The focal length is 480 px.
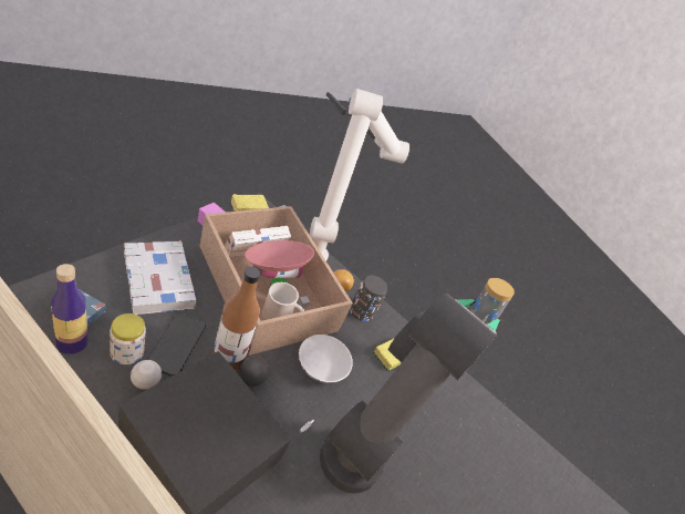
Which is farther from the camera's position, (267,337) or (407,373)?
(267,337)

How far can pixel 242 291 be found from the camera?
963 mm

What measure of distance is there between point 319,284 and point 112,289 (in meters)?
0.521

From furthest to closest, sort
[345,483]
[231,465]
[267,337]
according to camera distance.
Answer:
[267,337]
[345,483]
[231,465]

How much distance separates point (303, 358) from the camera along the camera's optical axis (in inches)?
46.72

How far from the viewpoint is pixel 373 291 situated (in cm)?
127.8

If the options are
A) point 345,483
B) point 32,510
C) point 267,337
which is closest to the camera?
point 345,483

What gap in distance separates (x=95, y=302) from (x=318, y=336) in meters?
0.524

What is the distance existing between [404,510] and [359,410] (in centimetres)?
24.7

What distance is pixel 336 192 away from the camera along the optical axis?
1.306 metres

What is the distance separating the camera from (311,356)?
3.977 feet

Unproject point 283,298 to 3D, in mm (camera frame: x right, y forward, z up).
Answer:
(-157, 1283, -111)

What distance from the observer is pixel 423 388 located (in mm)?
875

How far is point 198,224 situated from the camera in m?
1.425

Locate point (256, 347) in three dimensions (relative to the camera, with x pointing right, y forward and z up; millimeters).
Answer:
(-207, 1151, -216)

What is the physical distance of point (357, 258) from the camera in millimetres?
2845

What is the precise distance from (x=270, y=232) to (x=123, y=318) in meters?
0.475

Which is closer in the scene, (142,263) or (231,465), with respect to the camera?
(231,465)

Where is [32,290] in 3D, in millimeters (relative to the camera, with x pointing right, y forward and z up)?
(-708, 1102, -77)

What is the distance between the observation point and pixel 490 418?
49.54 inches

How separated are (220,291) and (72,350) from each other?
0.368 meters

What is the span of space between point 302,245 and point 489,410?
66.7cm
